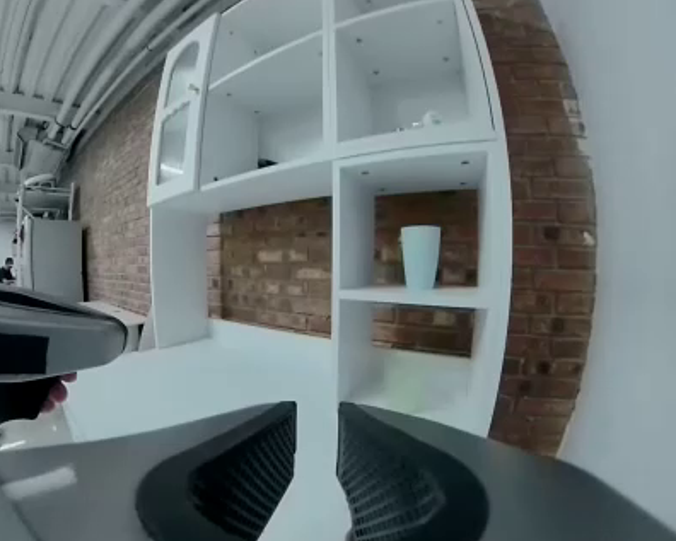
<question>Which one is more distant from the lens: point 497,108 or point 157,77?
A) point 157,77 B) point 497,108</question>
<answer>A)</answer>
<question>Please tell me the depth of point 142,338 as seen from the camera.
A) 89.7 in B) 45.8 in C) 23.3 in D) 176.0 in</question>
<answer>B)</answer>
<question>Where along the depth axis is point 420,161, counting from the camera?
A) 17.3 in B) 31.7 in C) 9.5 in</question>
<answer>A)</answer>
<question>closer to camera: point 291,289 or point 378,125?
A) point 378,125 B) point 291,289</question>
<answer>A)</answer>
